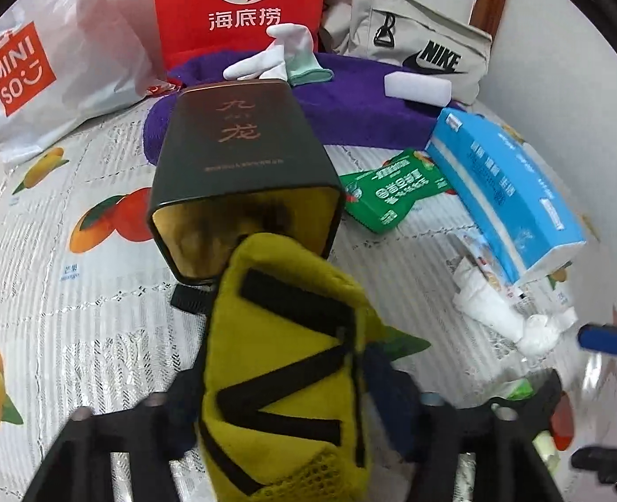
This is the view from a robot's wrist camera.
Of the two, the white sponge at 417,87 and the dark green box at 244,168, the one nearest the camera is the dark green box.
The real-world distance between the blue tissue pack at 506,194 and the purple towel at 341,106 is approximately 5.7 inches.
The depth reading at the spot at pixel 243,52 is 11.5 inches.
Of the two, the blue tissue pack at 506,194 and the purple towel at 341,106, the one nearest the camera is the blue tissue pack.
